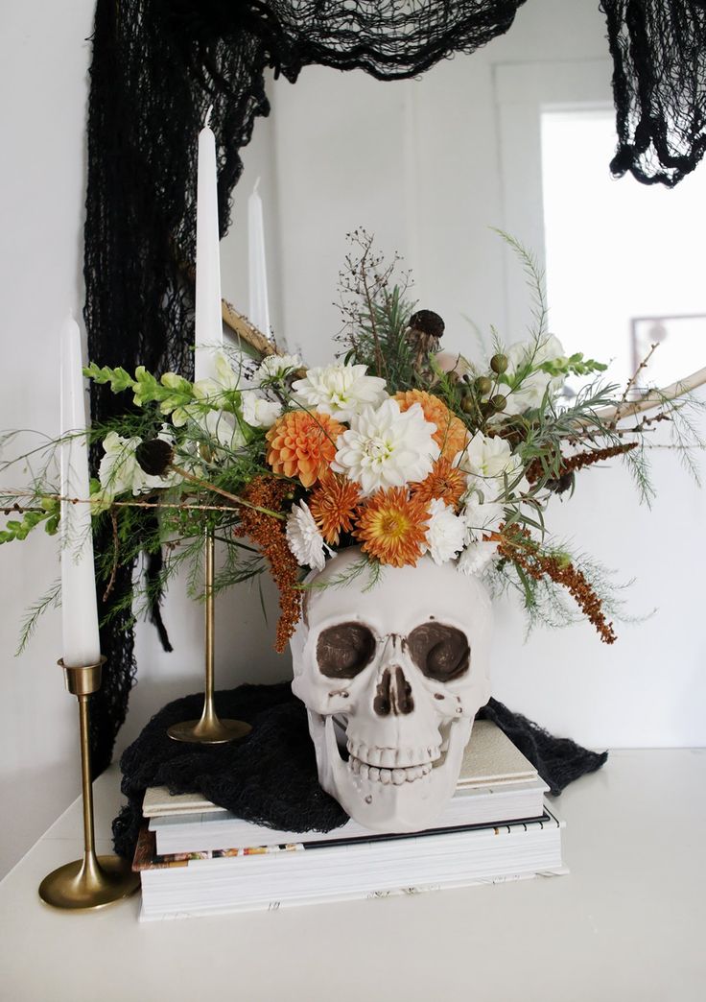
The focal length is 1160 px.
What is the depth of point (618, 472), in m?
1.033
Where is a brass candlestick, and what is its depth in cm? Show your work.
Pixel: (91, 868)
Edge pixels: (85, 665), (89, 906)
Size in pixels = √((89 − 85)² + (906 − 665)²) = 241 px
Physical size ≈ 16.8 cm
Distance from the camera = focal length × physical size / size in pixels = 1160 × 16.8 / 241 = 80.9 cm
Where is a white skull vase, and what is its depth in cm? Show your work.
Pixel: (391, 685)
Edge pixels: (388, 829), (395, 567)
Size in pixels = √((395 − 388)² + (829 − 567)²) = 262 px
Physical size ≈ 17.6 cm
Distance from the camera = focal length × physical size / size in pixels = 1160 × 17.6 / 262 = 77.9 cm
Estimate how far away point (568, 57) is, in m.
1.011
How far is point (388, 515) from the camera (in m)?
0.745
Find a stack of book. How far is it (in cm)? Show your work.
Pixel: (349, 852)
Edge pixels: (133, 868), (556, 820)
Size in pixels = √((556 − 133)² + (868 − 820)²) = 426 px
Physical size ≈ 29.3 cm
Distance from the camera = focal length × physical size / size in pixels = 1160 × 29.3 / 426 = 79.8 cm
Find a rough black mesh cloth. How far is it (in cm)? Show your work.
Pixel: (286, 763)
Edge pixels: (121, 767), (606, 754)
Size in pixels = √((606 − 121)² + (767 − 754)²) = 485 px
Physical size ≈ 35.3 cm
Distance from the camera = focal length × physical size / size in pixels = 1160 × 35.3 / 485 = 84.4 cm
